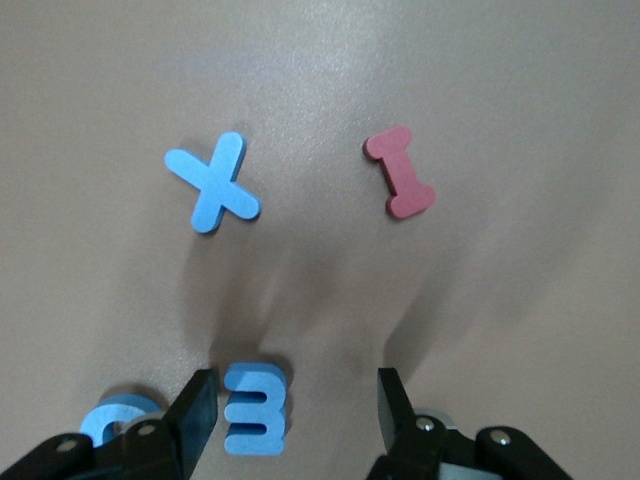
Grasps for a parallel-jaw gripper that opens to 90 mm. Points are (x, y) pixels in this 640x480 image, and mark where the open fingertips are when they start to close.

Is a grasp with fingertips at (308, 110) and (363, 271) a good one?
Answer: No

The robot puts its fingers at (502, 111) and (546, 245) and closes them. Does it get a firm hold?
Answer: No

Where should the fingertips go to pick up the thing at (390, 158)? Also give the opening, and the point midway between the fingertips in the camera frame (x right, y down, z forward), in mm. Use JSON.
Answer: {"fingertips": [[369, 90], [419, 252]], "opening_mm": 63, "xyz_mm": [27, -25, 145]}

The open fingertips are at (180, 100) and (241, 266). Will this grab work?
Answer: Yes

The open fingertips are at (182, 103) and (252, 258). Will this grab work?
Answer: Yes

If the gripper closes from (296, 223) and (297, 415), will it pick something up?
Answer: No

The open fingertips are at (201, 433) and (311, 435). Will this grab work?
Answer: Yes

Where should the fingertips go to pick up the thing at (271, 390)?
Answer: [[199, 405], [313, 406]]

